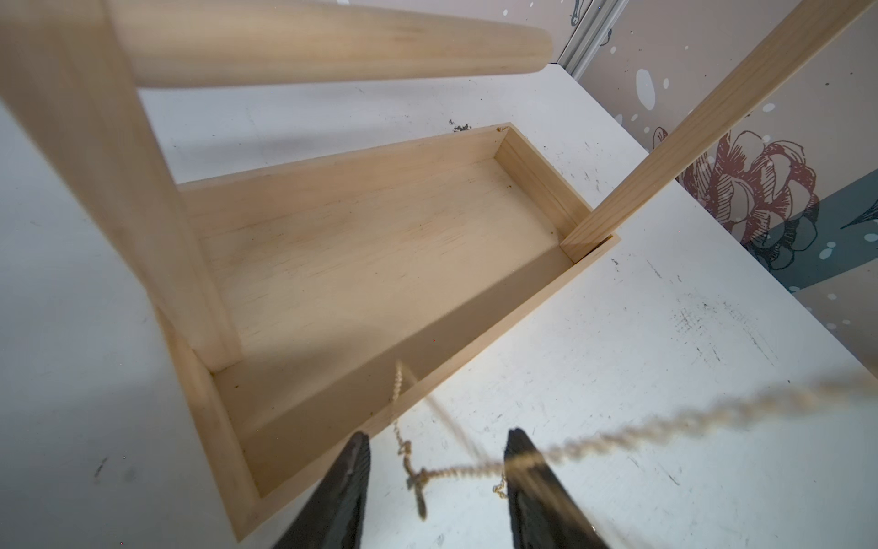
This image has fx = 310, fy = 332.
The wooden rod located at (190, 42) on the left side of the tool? yes
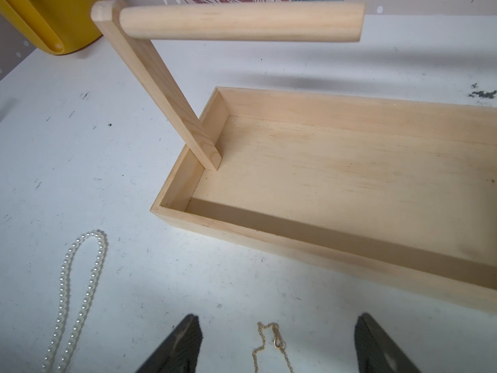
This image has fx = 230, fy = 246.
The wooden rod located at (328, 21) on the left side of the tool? no
